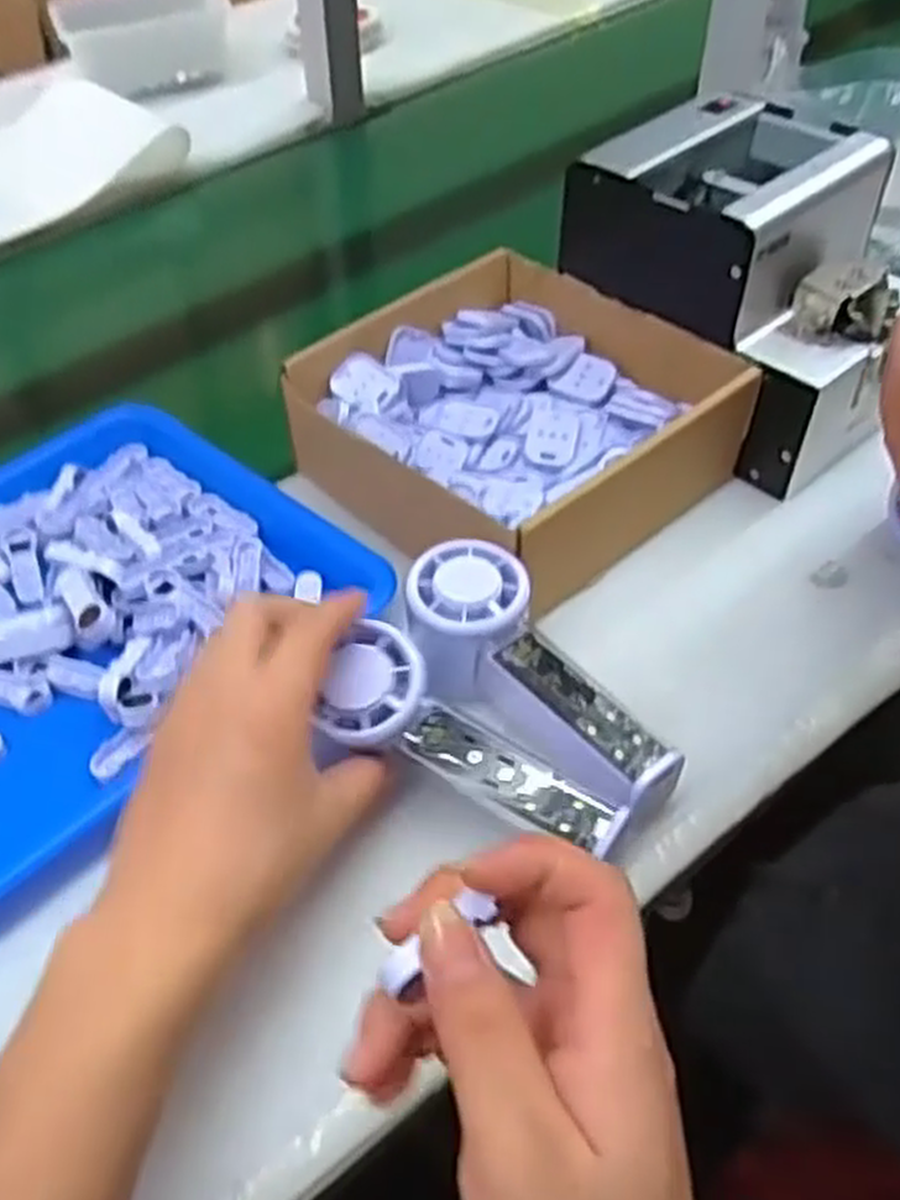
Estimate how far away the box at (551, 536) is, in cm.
56.3
